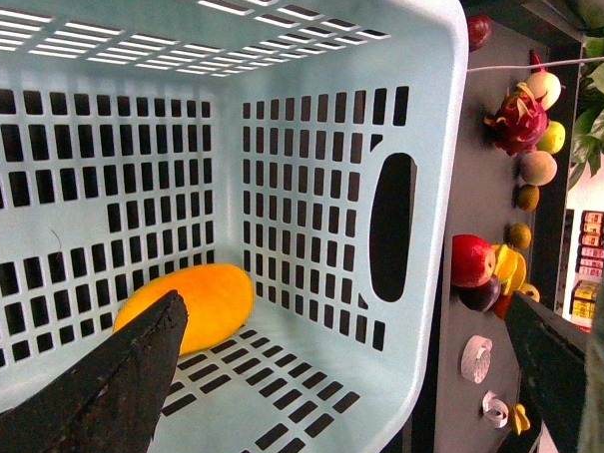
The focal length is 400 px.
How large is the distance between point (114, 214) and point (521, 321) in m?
0.286

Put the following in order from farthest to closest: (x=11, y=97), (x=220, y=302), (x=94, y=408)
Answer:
(x=220, y=302) → (x=11, y=97) → (x=94, y=408)

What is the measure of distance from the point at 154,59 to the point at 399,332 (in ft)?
0.816

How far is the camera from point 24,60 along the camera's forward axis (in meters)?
0.236

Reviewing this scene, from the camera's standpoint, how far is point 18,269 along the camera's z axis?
0.851ft

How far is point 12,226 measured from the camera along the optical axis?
25.4cm

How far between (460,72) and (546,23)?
82.5 cm

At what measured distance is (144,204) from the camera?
12.44 inches

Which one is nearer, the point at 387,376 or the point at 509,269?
the point at 387,376

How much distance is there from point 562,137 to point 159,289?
1068 mm

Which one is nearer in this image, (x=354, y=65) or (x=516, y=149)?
(x=354, y=65)

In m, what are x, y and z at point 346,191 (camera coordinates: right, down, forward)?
(0.033, -0.026, 0.291)

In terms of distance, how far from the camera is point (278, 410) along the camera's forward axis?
26.6cm

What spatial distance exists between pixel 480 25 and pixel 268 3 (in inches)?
22.97

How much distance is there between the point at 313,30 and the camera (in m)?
0.215

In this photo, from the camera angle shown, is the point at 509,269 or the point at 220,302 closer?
the point at 220,302

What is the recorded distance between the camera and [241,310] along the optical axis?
0.335m

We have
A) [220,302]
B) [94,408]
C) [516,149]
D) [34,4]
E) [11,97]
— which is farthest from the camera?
[516,149]

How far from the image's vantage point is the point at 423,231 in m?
0.256

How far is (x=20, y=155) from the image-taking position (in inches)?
9.88

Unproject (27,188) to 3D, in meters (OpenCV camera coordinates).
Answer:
(-0.178, -0.025, 0.257)

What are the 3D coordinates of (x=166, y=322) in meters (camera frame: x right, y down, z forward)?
(-0.030, 0.021, 0.087)

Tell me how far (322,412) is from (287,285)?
11.4 cm
